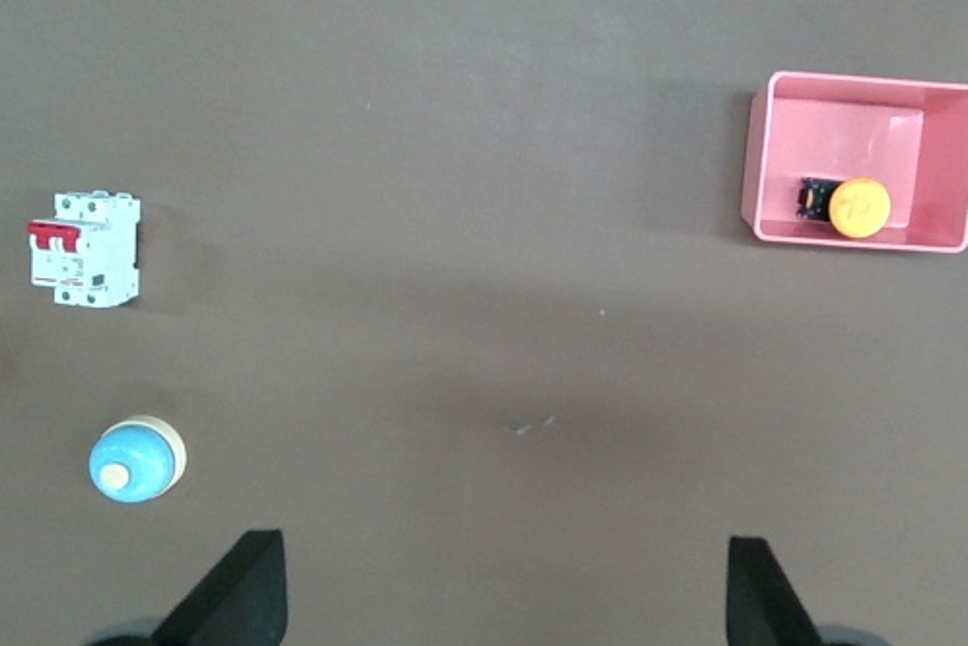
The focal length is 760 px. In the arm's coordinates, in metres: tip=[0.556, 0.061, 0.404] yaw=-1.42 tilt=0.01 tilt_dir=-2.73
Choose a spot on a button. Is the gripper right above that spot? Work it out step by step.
Button: at (864, 209)
Spot straight below the gripper: (542, 294)
Gap right in the picture ≈ 0.207 m
Gap up in the picture ≈ 0.064 m
Picture right, in the arm's axes = (cos(yaw), sin(yaw)) = (cos(-1.42), sin(-1.42)) = (0.150, -0.989)
Picture up, in the arm's axes = (-sin(yaw), cos(yaw)) = (0.989, 0.150)
Move = gap right × picture right + gap up × picture up = 0.207 × (0.150, -0.989) + 0.064 × (0.989, 0.150) = (0.094, -0.195) m
Target = tip + move = (0.556, 0.061) + (0.094, -0.195) = (0.650, -0.134) m
Distance to move = √(0.094² + (-0.195)²) = 0.216 m
Lined up (within 0.02 m)? 0.216 ≥ 0.02, so no
